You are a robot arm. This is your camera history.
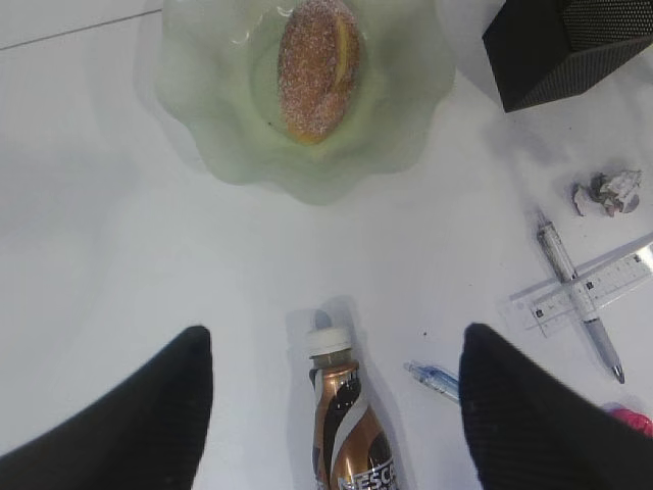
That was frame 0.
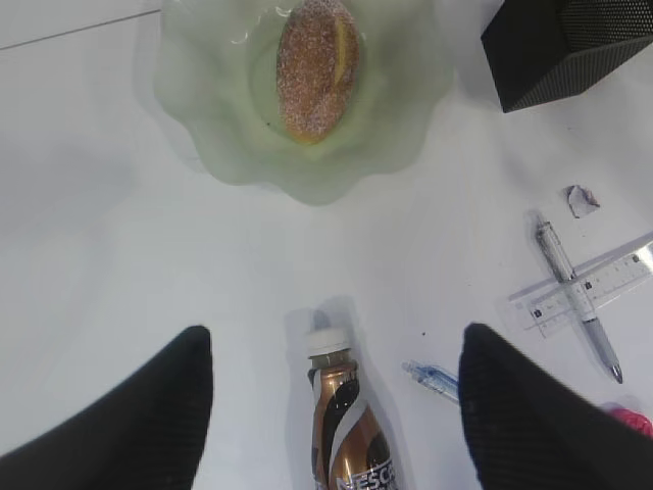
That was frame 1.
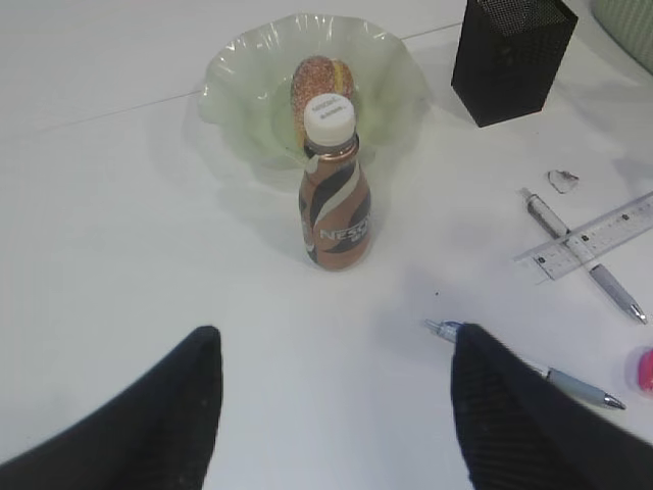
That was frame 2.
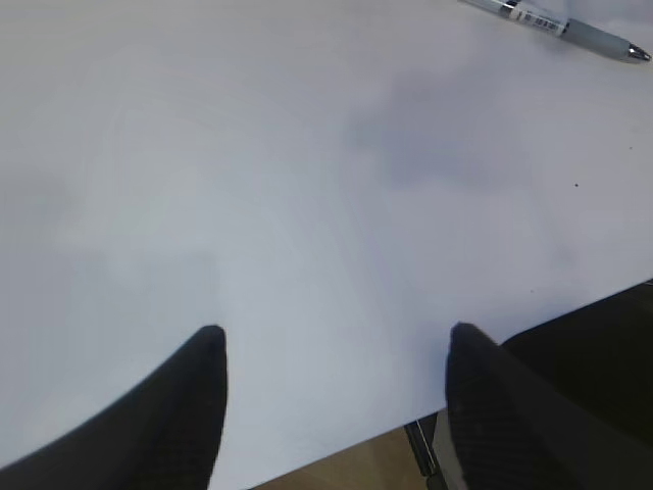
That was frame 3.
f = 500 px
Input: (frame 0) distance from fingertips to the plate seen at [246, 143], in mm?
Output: 306mm.
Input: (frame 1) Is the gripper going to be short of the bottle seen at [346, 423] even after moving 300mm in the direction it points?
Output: No.
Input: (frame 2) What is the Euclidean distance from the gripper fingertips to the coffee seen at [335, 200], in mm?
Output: 242mm.
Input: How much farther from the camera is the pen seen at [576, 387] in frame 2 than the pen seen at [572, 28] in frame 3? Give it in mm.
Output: 58mm.
